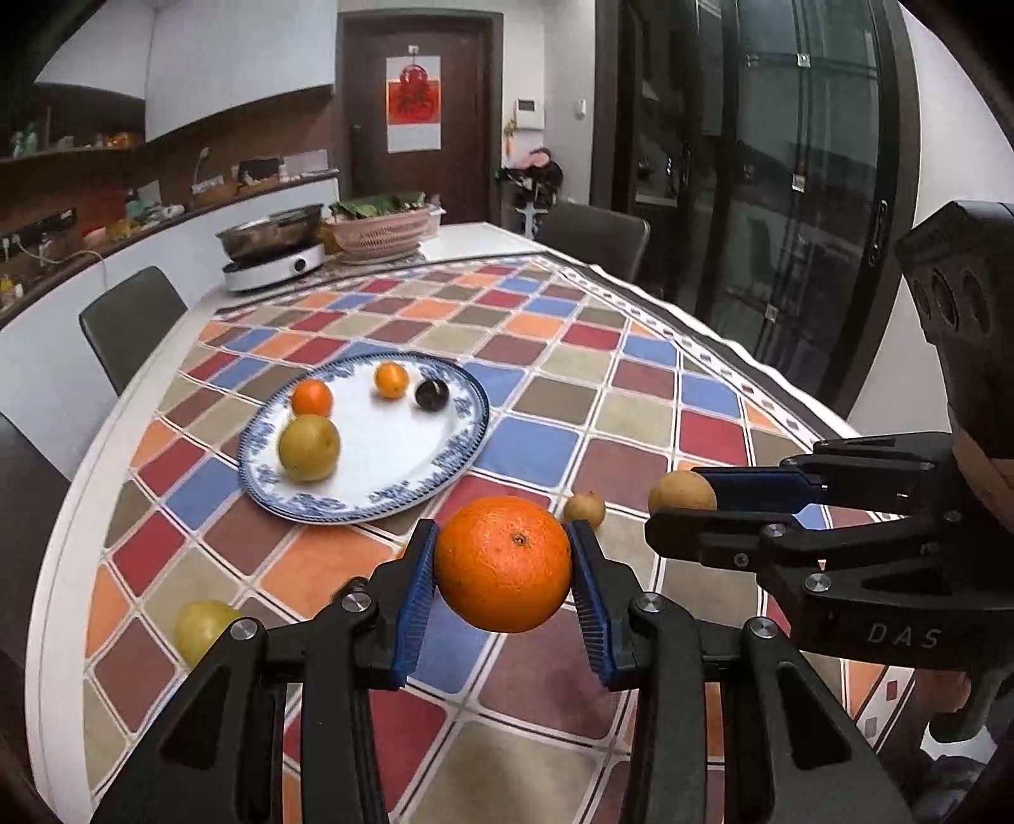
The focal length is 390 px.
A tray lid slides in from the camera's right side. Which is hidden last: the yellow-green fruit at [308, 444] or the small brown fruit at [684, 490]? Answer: the yellow-green fruit
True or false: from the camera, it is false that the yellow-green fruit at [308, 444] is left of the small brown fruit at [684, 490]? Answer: false
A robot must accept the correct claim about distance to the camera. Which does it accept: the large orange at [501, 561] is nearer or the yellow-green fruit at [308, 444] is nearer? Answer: the large orange is nearer
